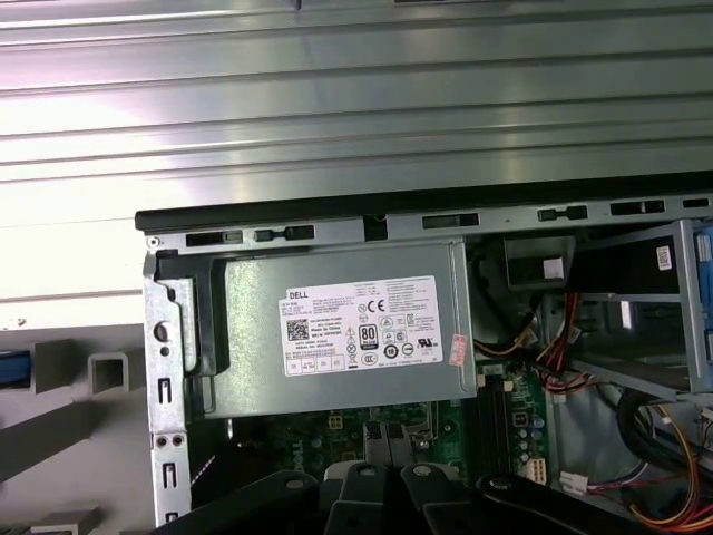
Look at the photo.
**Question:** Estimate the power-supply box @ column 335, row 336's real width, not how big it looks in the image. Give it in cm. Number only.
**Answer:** 7.6

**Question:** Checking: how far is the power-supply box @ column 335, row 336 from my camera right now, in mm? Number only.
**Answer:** 214

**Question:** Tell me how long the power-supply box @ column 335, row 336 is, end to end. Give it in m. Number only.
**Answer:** 0.117

